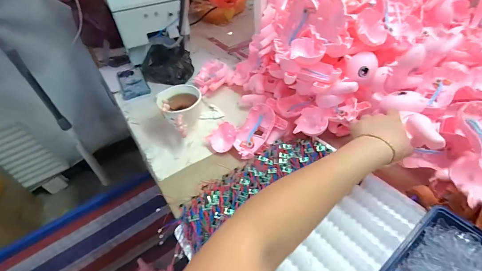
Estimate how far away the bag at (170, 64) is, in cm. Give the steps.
Opposite edges: (141, 67), (194, 67)
Actual size ≈ 16.9 cm
Size in pixels = 194 - 141 = 53 px
Focal length ≈ 250 px
Distance from the camera = focal length · actual size / size in pixels = 250 · 16.9 / 53 = 79.7 cm
